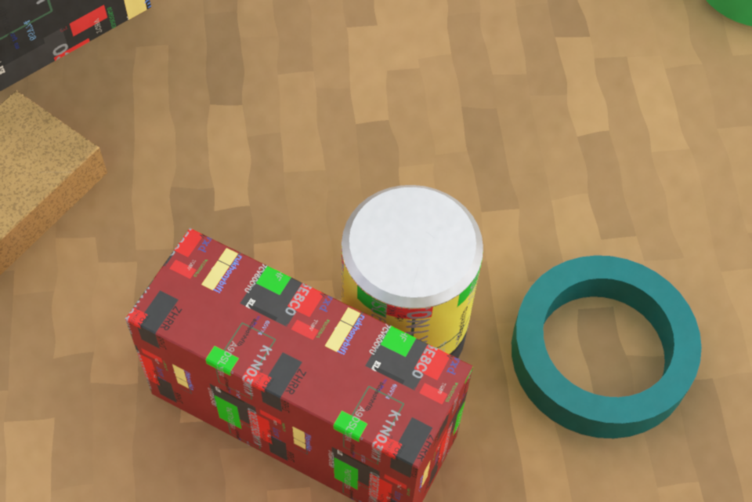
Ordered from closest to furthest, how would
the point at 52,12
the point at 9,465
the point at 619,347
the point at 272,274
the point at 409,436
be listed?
the point at 409,436
the point at 272,274
the point at 9,465
the point at 619,347
the point at 52,12

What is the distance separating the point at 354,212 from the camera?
2.065 feet

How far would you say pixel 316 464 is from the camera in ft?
2.111

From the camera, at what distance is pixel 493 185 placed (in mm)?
768

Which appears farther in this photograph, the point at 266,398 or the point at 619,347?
the point at 619,347

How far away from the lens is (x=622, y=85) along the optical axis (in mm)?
810

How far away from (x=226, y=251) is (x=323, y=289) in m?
0.116

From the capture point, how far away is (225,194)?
759 mm

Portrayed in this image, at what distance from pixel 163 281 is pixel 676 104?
1.255 feet

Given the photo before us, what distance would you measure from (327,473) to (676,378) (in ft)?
0.675

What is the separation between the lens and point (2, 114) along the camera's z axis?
2.456ft

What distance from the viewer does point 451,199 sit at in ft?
2.074

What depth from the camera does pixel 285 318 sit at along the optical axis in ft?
1.987

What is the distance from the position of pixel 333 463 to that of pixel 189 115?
27.7cm

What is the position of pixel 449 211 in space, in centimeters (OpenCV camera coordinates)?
(3.9, -2.1, 62.8)

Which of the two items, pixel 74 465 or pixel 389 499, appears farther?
pixel 74 465

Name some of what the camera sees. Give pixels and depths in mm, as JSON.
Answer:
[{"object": "can", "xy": [413, 263], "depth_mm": 612}, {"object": "box", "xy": [298, 372], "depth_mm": 591}]

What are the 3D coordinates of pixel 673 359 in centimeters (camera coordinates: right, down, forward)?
(17.1, 6.2, 68.4)
